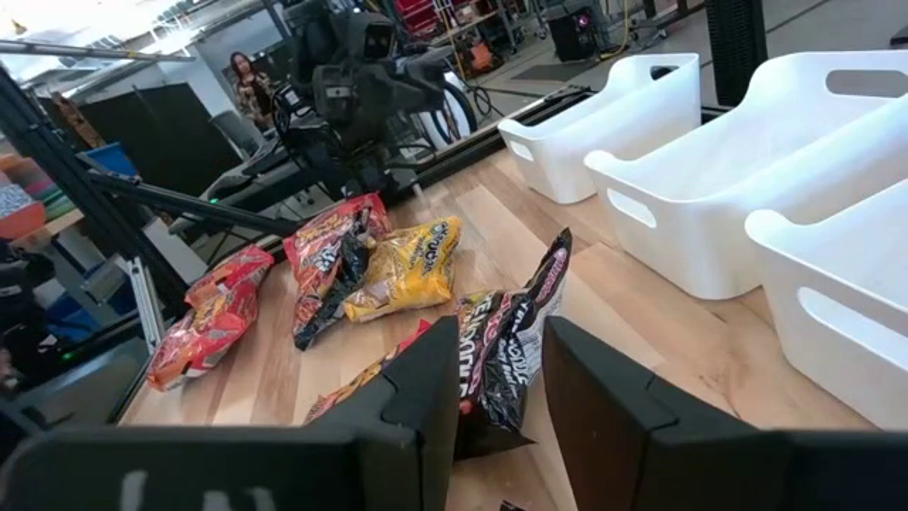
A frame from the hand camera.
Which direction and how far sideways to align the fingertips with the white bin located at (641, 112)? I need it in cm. 17.4 centimeters to the right
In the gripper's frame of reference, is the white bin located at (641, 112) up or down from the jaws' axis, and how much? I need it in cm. 3.2 centimeters up
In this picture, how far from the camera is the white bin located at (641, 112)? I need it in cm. 46.3 centimeters
